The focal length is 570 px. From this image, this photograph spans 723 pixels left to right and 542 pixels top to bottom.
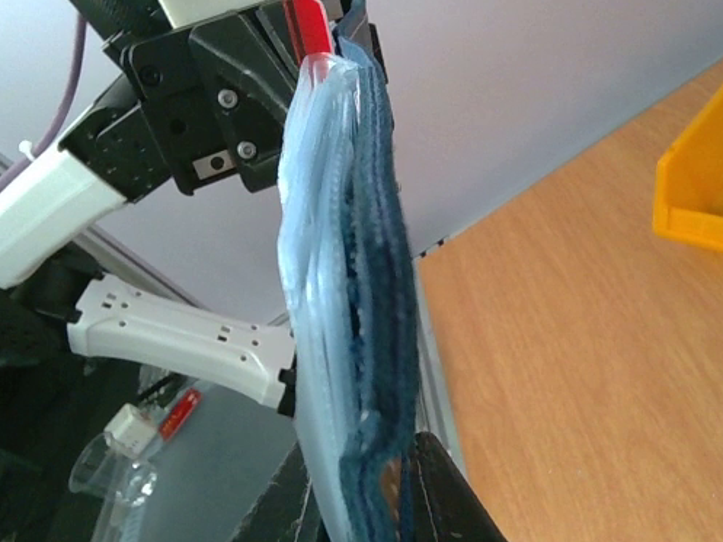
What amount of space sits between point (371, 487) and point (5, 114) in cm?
78.5

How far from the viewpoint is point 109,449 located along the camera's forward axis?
0.839m

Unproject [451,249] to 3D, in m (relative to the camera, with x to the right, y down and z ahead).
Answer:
(0.117, -0.028, 0.740)

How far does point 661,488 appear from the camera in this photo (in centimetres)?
40.4

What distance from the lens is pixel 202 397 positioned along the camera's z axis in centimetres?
92.2

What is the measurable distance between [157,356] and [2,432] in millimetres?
3901

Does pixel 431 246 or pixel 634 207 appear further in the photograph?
pixel 431 246

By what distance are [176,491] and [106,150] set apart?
0.616 metres

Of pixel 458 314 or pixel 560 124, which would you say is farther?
pixel 560 124

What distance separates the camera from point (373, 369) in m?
0.069

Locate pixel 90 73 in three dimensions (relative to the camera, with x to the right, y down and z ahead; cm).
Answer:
(-30.6, -22.4, 63.8)

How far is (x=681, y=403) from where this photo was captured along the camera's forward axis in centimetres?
43.1

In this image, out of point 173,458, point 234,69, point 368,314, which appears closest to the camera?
point 368,314

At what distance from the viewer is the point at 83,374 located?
392.1 cm

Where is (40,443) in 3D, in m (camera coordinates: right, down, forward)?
(-2.060, 1.109, 3.659)

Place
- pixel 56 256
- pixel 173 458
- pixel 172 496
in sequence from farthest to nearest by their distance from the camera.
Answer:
pixel 173 458 → pixel 172 496 → pixel 56 256

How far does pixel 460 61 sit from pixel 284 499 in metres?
0.685

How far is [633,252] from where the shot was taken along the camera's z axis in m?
0.546

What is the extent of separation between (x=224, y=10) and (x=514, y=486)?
0.424 m

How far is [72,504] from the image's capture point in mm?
2945

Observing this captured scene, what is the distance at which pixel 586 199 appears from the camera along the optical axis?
0.632 meters

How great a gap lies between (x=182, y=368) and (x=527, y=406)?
1.039 feet

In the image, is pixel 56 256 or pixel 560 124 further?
pixel 560 124
